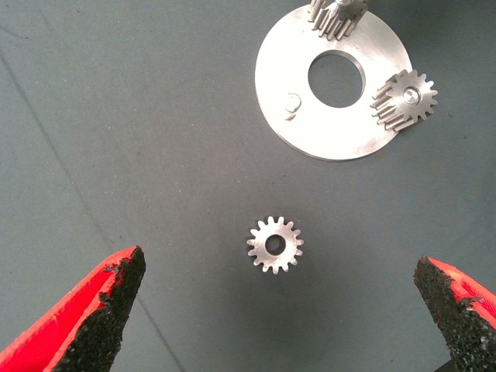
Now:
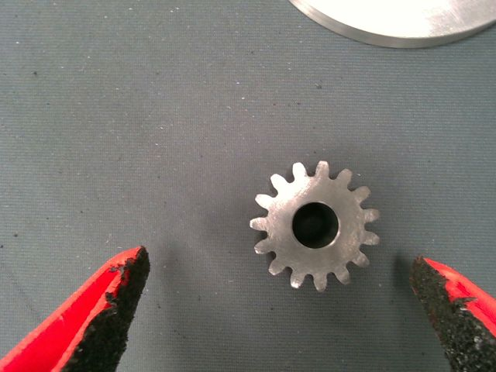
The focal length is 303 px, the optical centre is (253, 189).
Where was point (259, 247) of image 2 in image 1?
[250, 252]
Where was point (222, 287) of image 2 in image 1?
[227, 271]
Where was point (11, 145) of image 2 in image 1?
[122, 189]
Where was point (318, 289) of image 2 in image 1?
[274, 273]
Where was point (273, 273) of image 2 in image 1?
[255, 264]
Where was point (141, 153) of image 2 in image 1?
[192, 200]
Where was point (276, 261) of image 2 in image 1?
[257, 259]
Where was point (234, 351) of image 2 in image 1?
[230, 304]
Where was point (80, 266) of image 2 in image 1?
[154, 255]
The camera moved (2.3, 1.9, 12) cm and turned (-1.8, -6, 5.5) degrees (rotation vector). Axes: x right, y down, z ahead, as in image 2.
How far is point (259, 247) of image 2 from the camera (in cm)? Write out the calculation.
Same point in image 1: (250, 252)
Lens distortion: small
Without the rotation = (250, 252) rotated by (1.8, 6, -5.5) degrees = (287, 241)
Shift in x = 287 - 259 = 28 px
Pixels from centre = 287 - 253 = 34 px
Depth = (focal length * move right - pixels from centre * move ahead) / shift = (303 * 2.3 - 34 * 12) / 28 = (696.9 - 408) / 28 = 288.9 / 28 = 10.3 cm
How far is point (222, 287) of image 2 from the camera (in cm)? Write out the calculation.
Same point in image 1: (227, 271)
Lens distortion: small
Without the rotation = (227, 271) rotated by (1.8, 6, -5.5) degrees = (266, 261)
Shift in x = 266 - 222 = 44 px
Pixels from centre = 266 - 253 = 13 px
Depth = (focal length * move right - pixels from centre * move ahead) / shift = (303 * 2.3 - 13 * 12) / 44 = (696.9 - 156) / 44 = 540.9 / 44 = 12.3 cm
